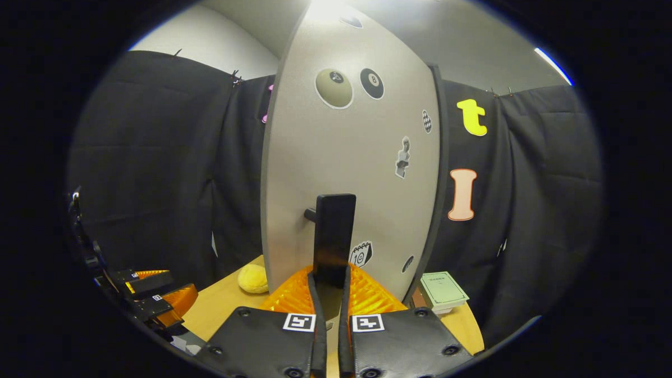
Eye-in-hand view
distance from point <210, 276> to point <438, 256>, in metres? Roughly is fine. Reply in plain English.
About 1.30m.
What's the camera-distance offset of point <210, 276> beyond point <378, 316>, in metres? Roughly is fine. Reply in plain English.
Just about 0.71m.
Report the depth value at point <321, 278>. (Unit: metres) Roughly is fine. Reply in plain English.
The camera is 0.11m from point <321, 278>.
How far is point <438, 256> from me, looking through this camera, in metres? Roughly is fine. Reply in plain English.
Point <438, 256> sits about 0.73m away.
distance from point <197, 253> to point <483, 202>, in metres? Roughly is fine. Reply in plain English.
It comes to 1.56m.
